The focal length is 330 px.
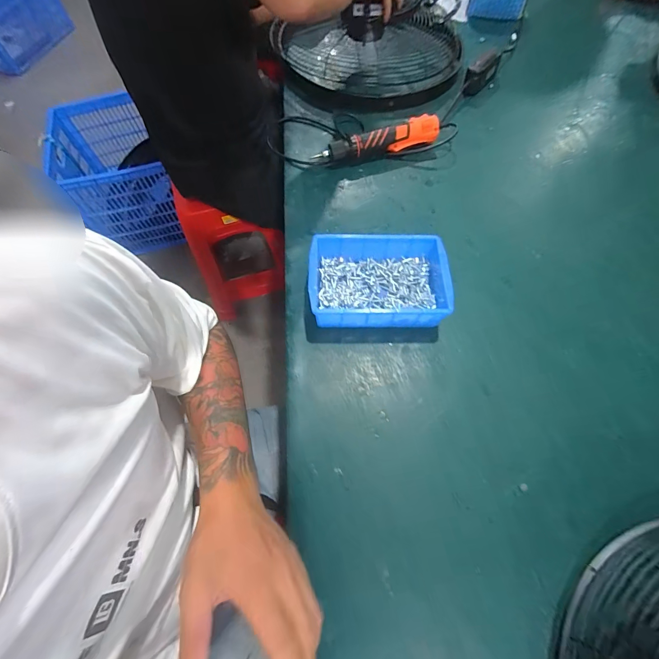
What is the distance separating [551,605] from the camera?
345 mm

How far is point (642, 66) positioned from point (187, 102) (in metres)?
1.092

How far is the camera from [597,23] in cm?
88.1

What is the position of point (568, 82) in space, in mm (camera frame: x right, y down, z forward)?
(566, -585, 779)

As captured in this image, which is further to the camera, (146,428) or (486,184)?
(486,184)

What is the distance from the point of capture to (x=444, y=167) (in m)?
0.646

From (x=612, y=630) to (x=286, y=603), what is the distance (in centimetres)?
33.8

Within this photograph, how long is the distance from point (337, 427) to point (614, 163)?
0.762 meters

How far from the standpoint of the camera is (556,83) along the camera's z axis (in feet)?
2.561

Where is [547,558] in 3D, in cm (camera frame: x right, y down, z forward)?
(24.6, 25.8, 36.5)

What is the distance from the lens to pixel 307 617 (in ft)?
0.842

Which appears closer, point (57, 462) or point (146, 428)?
point (57, 462)

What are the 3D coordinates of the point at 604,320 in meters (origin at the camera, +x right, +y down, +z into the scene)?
(0.438, -0.013, 0.518)

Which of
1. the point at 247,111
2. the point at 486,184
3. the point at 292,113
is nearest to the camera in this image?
the point at 486,184

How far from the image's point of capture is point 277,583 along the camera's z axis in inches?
10.27

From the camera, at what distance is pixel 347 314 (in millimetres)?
444

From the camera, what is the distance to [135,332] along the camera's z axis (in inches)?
9.31

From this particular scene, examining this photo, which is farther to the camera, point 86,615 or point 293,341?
point 293,341

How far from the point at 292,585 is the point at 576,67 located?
1.180 meters

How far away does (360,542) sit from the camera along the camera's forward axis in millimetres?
373

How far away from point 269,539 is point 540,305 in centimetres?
51.9

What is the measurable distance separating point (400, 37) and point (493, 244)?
540mm

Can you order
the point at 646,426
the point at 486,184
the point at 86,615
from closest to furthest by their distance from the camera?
the point at 86,615
the point at 646,426
the point at 486,184
